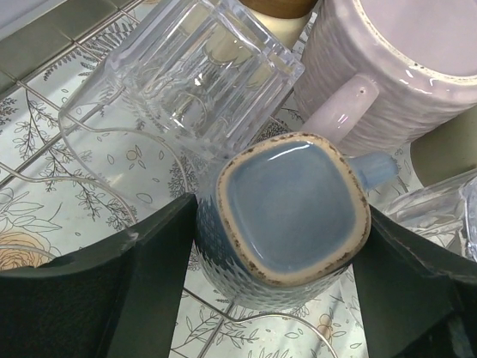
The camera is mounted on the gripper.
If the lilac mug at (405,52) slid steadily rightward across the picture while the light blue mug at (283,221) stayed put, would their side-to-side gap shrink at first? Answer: No
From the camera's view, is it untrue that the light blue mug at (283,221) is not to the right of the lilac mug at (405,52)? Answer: No
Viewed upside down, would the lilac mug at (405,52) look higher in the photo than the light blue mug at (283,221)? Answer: No
